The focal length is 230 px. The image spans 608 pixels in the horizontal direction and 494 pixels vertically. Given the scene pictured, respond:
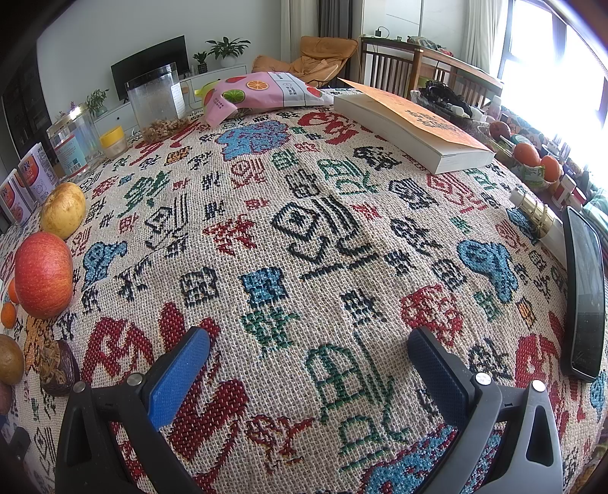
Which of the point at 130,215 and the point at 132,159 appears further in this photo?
the point at 132,159

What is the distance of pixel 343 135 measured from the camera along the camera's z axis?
24.2 cm

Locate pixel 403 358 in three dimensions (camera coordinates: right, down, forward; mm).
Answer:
(48, 49, 103)

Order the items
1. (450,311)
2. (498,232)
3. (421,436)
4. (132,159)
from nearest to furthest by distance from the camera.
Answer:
(421,436)
(450,311)
(498,232)
(132,159)

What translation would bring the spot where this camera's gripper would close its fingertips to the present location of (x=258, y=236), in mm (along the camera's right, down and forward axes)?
(-31, -52, 15)

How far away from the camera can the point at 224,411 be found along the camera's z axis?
88mm

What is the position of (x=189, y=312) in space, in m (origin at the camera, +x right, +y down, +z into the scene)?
(-0.067, 0.029, 0.118)

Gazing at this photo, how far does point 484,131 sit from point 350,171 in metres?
0.52

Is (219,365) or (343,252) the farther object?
(343,252)

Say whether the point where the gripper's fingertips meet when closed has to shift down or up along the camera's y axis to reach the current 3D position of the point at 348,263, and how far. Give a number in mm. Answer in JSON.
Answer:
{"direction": "up", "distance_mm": 35}

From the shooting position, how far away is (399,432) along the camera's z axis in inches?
3.19

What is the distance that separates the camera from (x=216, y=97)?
0.25 m

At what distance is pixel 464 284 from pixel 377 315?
68 millimetres

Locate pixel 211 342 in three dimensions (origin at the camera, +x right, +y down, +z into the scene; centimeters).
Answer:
(-5.0, 4.2, 10.9)

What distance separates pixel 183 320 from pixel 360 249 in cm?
11.3

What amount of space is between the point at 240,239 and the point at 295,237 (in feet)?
0.11

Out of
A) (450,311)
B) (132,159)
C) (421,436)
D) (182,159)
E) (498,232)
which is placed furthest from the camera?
(132,159)

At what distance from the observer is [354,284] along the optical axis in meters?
0.13

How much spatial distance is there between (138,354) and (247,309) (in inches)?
2.89

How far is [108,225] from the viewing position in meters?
0.17

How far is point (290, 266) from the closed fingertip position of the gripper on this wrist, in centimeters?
3.6

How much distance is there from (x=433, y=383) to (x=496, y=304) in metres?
0.09

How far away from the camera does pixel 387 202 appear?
17.1 cm

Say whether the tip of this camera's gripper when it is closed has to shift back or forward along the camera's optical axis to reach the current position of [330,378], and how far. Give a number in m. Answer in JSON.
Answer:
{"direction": "back", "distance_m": 0.030}

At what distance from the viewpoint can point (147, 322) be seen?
11.3 centimetres

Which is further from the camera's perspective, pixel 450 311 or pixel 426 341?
pixel 450 311

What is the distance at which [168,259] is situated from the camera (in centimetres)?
13.1
